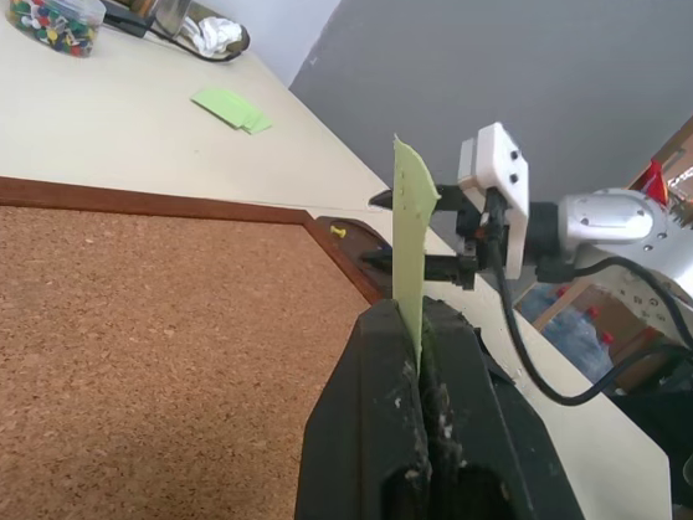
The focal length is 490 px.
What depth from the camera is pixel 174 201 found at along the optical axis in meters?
0.293

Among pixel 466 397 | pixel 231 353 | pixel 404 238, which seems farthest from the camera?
pixel 231 353

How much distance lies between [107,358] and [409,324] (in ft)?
0.482

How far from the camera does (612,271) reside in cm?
33.0

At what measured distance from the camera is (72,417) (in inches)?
6.27

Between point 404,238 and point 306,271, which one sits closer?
point 404,238

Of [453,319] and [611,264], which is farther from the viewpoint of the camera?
[611,264]

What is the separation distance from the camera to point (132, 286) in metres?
0.222

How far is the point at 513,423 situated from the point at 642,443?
1.791ft

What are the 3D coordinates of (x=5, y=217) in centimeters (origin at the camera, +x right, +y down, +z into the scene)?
(-14.4, -1.8, 20.9)

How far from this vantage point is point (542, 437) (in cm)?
6.3

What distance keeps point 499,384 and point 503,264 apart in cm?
28.6

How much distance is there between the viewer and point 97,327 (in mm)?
193

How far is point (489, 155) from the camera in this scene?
295 millimetres

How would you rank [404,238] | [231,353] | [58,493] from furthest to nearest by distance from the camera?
[231,353] → [58,493] → [404,238]

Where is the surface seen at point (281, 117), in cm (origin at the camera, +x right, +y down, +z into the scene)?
(-8.1, -17.8, 61.2)

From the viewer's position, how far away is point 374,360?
0.230 ft

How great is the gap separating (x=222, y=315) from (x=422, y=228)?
17.9cm

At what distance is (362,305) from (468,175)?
4.34 inches

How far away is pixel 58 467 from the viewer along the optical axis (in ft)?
0.478

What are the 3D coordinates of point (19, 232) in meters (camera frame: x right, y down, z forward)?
(-0.138, -0.011, 0.207)

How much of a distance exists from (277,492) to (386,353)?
0.136 metres

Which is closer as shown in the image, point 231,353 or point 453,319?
point 453,319
